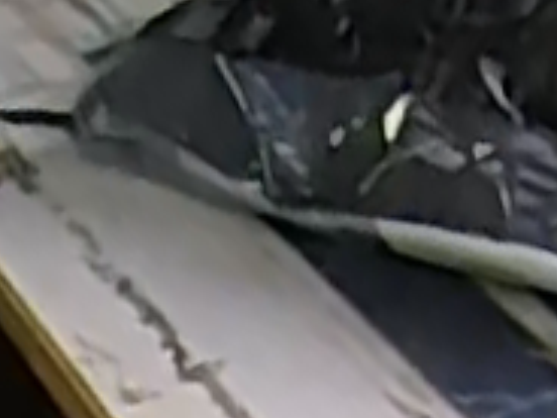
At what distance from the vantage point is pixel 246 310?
63.0 cm

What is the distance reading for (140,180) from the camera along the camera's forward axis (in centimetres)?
70.5

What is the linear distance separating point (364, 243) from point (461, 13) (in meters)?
0.101

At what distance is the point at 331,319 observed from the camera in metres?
0.611

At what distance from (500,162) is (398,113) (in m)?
0.053

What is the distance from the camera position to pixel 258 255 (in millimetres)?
645

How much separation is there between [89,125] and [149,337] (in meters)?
0.115

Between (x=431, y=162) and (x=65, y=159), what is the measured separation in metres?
0.176

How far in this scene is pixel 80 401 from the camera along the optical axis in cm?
59.0

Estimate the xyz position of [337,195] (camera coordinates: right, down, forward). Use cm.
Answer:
(2.0, -0.5, 63.4)

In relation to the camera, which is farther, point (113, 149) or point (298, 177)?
point (113, 149)

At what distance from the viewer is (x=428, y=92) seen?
2.028 ft

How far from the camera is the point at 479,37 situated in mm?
653

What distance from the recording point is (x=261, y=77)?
675 mm

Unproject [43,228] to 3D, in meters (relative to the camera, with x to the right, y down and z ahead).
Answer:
(-0.087, 0.007, 0.698)

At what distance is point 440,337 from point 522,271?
0.138ft

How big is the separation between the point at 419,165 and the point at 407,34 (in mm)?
76

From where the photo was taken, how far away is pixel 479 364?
0.579 meters

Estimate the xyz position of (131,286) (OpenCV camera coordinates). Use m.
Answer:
(-0.050, 0.026, 0.639)

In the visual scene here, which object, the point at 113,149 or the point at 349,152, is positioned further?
the point at 113,149
